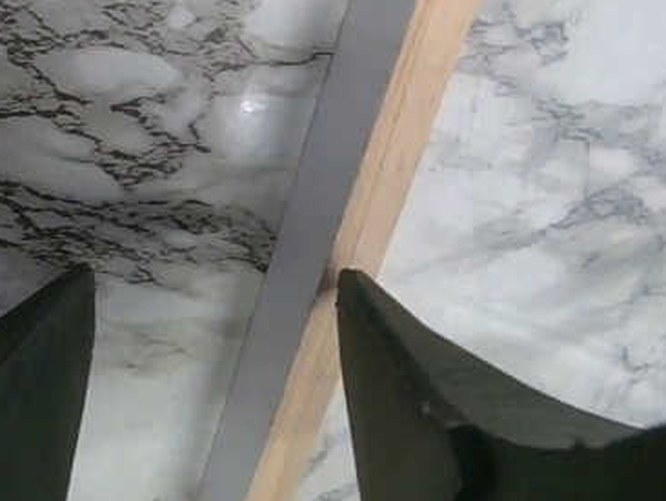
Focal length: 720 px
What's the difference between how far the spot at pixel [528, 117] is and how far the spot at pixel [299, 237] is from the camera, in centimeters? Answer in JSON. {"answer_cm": 2.9}
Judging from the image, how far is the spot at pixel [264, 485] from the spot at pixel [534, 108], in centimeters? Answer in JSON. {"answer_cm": 12.0}
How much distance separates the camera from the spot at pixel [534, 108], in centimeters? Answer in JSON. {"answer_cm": 19.1}
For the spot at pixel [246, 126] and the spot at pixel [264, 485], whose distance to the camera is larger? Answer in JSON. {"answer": "spot at pixel [264, 485]"}
